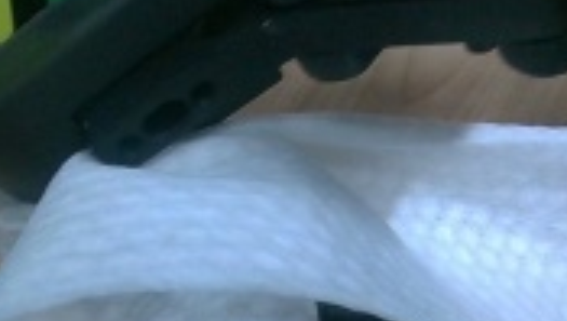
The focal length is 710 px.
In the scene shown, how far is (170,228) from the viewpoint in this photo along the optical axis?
71mm

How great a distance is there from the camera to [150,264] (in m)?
0.067

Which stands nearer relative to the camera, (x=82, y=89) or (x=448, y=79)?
(x=82, y=89)

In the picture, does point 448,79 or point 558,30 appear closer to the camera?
point 558,30

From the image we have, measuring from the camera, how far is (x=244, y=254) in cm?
7.3

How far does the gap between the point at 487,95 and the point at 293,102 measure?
0.056 meters

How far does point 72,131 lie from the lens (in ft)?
0.259

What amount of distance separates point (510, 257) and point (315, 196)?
3.6 cm

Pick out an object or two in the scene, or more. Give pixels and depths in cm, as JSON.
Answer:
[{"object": "wet wipe", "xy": [345, 267], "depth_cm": 8.0}]

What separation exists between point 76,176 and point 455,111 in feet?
0.500

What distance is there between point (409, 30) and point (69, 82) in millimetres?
35

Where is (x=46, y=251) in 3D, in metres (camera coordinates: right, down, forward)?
(-0.023, 0.009, 0.066)

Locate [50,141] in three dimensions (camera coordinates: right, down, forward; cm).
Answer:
(-2.7, -0.2, 7.8)

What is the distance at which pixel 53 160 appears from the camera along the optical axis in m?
0.071

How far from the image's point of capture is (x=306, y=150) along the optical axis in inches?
3.59

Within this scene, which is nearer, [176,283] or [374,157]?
[176,283]

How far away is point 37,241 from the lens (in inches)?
2.67

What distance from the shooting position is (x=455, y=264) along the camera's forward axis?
102 mm
